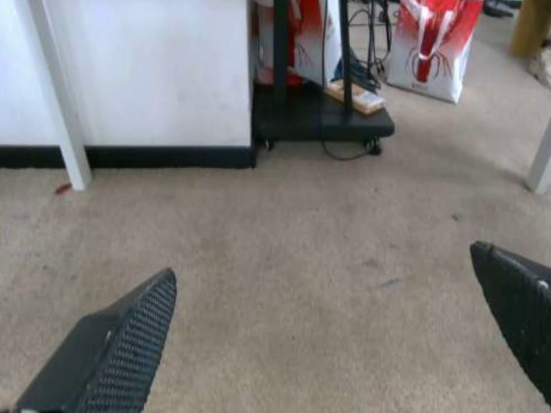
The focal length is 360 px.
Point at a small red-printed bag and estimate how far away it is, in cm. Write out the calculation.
Position in the image: (434, 37)
Edge pixels: (393, 29), (470, 46)
Size in the image = sqrt((470 - 393)**2 + (46 - 29)**2) = 79 px
Physical size ~ 28.3 cm
Depth = focal length * physical size / size in the image = 360 * 28.3 / 79 = 129.0 cm
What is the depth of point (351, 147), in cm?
108.2
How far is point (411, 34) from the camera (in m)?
1.34
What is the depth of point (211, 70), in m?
0.85
